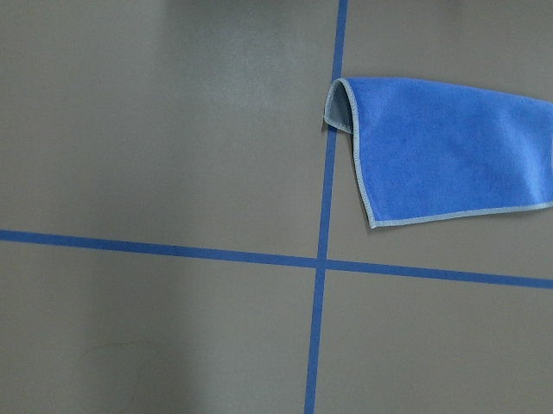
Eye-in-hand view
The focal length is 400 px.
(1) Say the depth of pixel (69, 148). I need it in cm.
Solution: ~40cm.
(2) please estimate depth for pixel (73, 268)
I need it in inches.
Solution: ~15in.
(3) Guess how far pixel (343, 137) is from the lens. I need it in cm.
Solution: ~44cm.
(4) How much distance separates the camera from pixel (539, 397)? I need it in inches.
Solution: ~17in.
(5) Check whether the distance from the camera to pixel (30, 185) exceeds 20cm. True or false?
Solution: True.
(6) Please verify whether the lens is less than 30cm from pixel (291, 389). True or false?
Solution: False.
